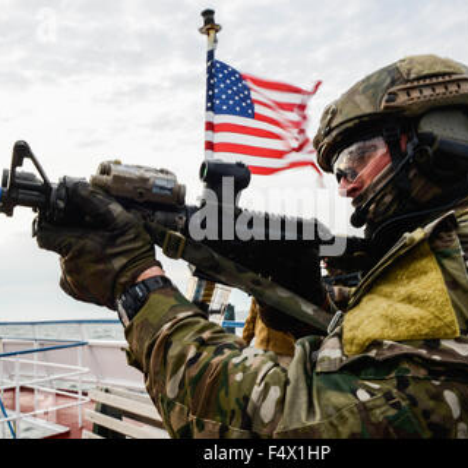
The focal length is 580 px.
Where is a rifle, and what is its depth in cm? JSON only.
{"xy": [180, 223], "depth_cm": 80.4}
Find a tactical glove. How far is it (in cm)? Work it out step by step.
Position in the image: (98, 246)
Edges: (70, 186), (116, 309)
Size in pixels = √((116 - 70)² + (309 - 186)²) = 131 px
Physical size ≈ 16.5 cm
Distance from the camera = focal length × physical size / size in pixels = 580 × 16.5 / 131 = 73.1 cm
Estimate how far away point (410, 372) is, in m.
0.50
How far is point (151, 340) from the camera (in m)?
0.61
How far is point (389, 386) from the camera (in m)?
0.51
